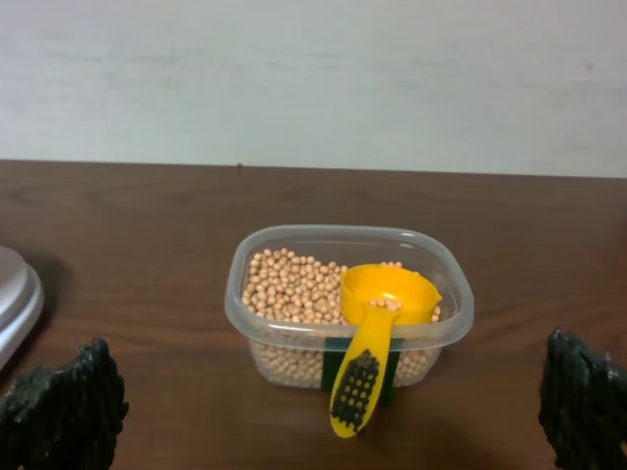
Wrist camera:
The range from the camera to point column 234, row 295 is 0.262 m.
Seen from the camera, of point column 542, row 225 and point column 391, row 430 the further one is point column 542, row 225.
Point column 587, row 282 sits 0.419 m from the camera.
Of the two, point column 481, row 313 and point column 338, row 342, the farther is point column 481, row 313.
